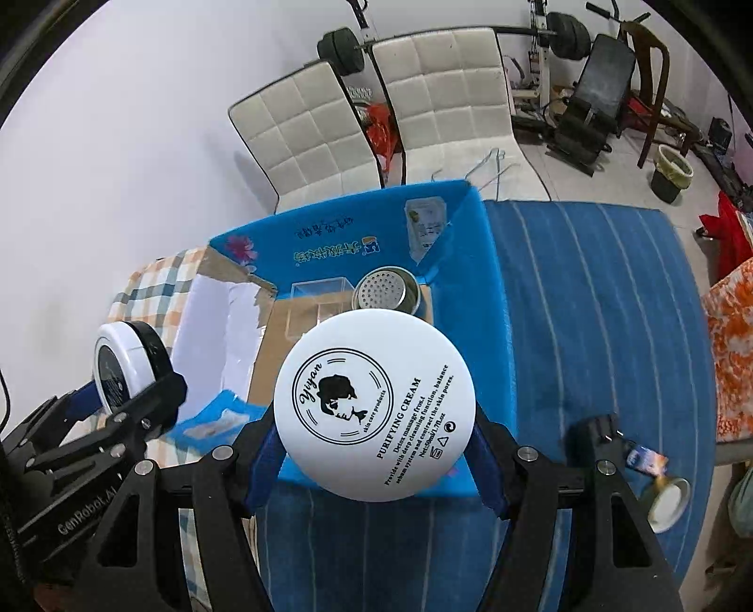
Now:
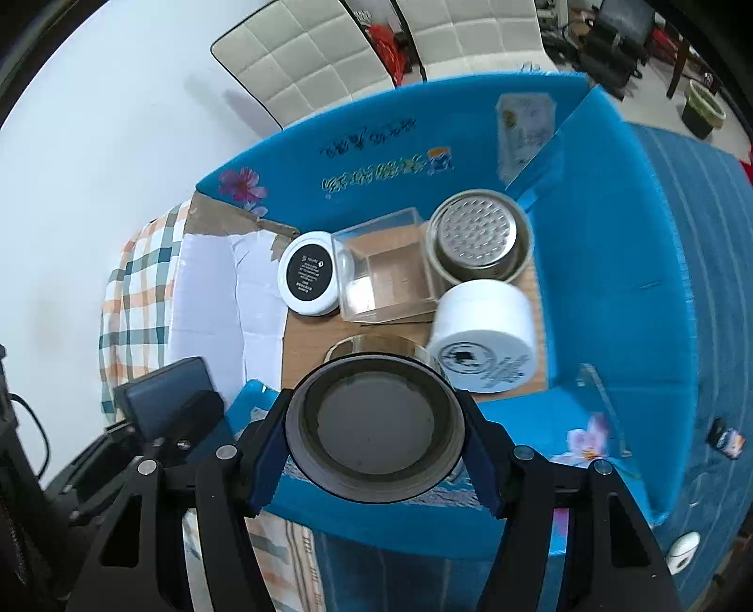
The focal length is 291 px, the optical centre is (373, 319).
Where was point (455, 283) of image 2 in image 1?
hidden
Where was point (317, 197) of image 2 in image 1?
[290, 264]
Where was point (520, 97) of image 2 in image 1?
[420, 201]
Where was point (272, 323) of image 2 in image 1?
[248, 352]
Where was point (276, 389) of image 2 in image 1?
[244, 399]
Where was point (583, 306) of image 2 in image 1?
[458, 343]
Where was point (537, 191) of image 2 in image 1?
[439, 265]
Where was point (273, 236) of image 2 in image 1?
[258, 288]
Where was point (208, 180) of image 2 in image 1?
[218, 239]
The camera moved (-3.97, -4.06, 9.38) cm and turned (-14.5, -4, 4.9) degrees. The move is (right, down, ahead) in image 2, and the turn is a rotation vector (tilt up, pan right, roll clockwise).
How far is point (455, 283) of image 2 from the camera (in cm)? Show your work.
Match in image 1: hidden, so can't triangulate
Depth by eye ≈ 17.1 cm
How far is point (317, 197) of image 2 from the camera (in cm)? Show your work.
Match in image 1: (290, 264)
Lens distortion: too large to triangulate
Depth by eye ≈ 22.2 cm
